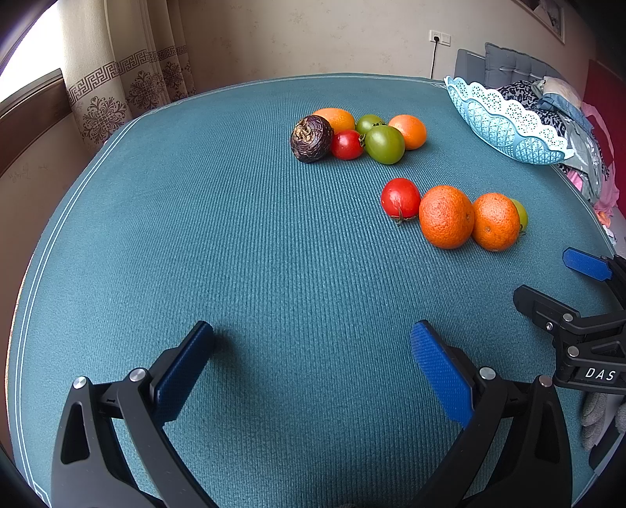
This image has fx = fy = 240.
Q1. depth from camera for the spot at pixel (211, 304)
A1. Depth: 11.9 centimeters.

Q2. which of the spot at pixel (245, 381) and the spot at pixel (214, 289) does the camera see from farther away
A2. That would be the spot at pixel (214, 289).

Q3. Need the camera-distance difference: the spot at pixel (316, 255) minus the spot at pixel (431, 307).
A3. About 2.2 centimeters.

Q4. what is distance of the spot at pixel (501, 223) to the camera
A4. Around 11.1 centimeters.

Q5. Tell me how far it is between the spot at pixel (214, 289) and the spot at pixel (501, 223).
A5. About 17.3 centimeters.

Q6. Distance of the spot at pixel (339, 357) from the lens?
A6. The depth is 10.3 centimeters.

